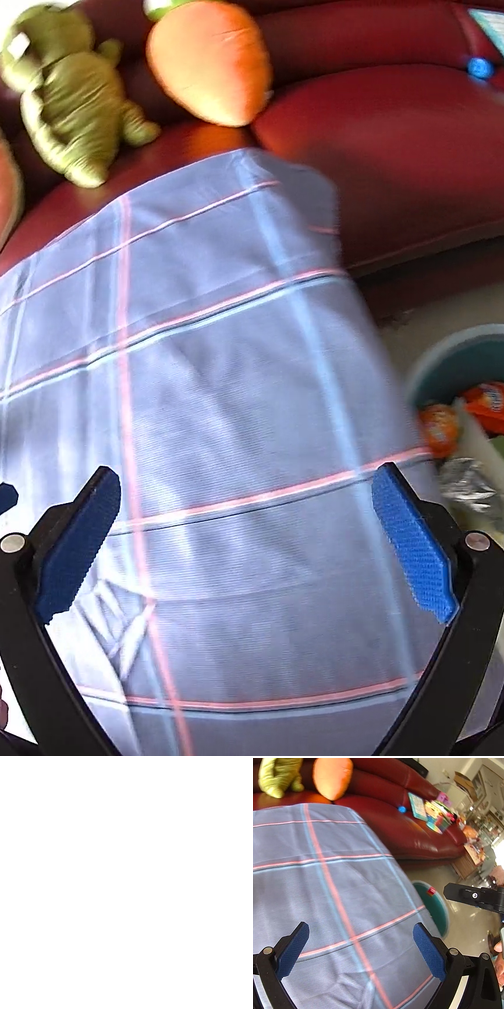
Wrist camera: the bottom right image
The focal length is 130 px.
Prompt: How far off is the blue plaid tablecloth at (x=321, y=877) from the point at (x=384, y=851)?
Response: About 0.201 m

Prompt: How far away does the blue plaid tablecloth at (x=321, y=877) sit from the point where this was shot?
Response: About 0.220 m

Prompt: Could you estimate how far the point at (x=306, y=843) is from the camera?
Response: About 0.247 m

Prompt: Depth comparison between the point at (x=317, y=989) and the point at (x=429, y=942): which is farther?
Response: The point at (x=317, y=989)

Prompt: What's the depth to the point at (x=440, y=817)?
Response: About 1.187 m

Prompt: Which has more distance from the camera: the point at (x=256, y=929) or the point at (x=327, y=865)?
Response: The point at (x=327, y=865)

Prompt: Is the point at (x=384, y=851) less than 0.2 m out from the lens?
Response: No

